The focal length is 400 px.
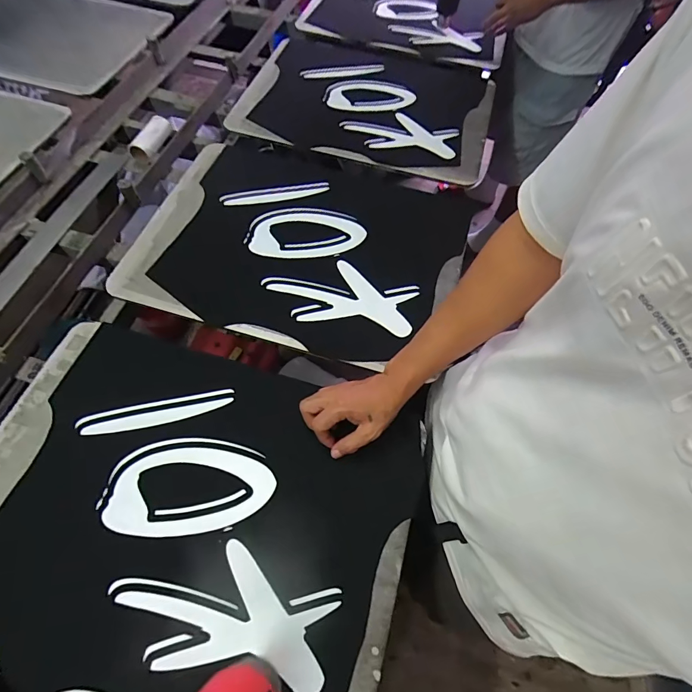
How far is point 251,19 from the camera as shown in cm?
126.5

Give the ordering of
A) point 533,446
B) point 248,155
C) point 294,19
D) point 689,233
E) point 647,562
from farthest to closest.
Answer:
1. point 294,19
2. point 248,155
3. point 533,446
4. point 647,562
5. point 689,233

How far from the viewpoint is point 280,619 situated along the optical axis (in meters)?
0.451

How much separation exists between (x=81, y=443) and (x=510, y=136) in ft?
4.362

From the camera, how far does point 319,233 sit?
71.4cm

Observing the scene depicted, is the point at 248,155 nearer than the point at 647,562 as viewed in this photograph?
No

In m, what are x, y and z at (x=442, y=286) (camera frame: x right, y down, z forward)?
(0.160, -0.100, 0.667)

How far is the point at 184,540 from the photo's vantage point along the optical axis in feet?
1.583

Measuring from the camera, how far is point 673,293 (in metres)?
0.195

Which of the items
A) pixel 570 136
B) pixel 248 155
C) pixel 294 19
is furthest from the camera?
pixel 294 19

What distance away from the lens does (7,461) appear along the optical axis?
0.515 m

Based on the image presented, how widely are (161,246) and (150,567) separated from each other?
0.492 meters

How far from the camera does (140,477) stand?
0.514 meters

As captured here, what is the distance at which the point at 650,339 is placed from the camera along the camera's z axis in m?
0.211

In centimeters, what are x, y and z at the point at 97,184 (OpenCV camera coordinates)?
(-51.6, -33.5, 83.2)

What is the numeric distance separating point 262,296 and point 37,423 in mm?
355

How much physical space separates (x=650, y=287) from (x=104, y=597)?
0.583 metres

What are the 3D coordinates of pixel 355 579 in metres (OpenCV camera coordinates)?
(0.011, 0.277, 0.475)

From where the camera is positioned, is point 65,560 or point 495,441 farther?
point 65,560

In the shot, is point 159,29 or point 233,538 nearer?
point 233,538

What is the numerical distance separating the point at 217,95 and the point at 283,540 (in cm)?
91.8

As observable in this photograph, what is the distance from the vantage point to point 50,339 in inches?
25.65

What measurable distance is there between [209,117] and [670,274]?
1007 mm
